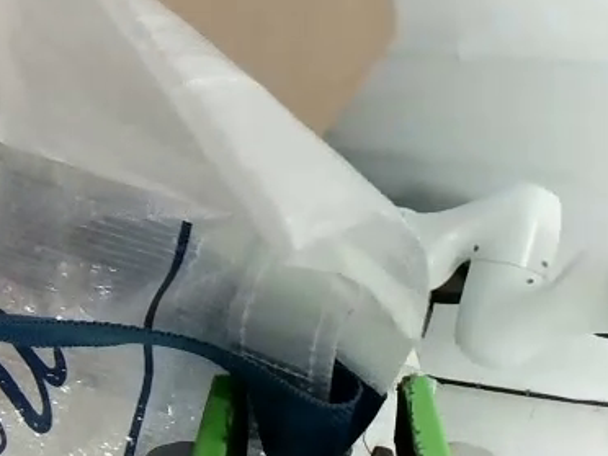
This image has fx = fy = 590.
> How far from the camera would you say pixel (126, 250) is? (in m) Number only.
0.173
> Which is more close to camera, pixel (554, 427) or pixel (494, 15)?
pixel (494, 15)
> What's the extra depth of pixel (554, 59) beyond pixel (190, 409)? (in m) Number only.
0.849
